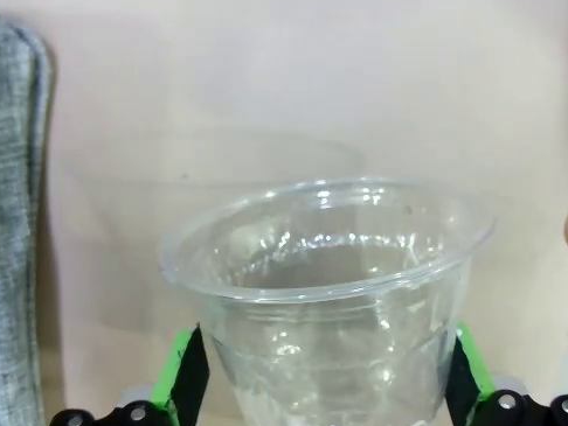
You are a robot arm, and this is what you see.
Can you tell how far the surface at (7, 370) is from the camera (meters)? It's 0.139m away.
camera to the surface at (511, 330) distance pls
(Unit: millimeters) The camera is 157mm from the surface at (511, 330).
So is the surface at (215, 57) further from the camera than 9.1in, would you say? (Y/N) N
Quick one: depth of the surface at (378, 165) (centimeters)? Roughly 15.2cm from the viewpoint.
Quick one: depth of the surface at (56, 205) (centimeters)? Around 16.2cm.
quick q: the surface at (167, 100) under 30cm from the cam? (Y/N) Y
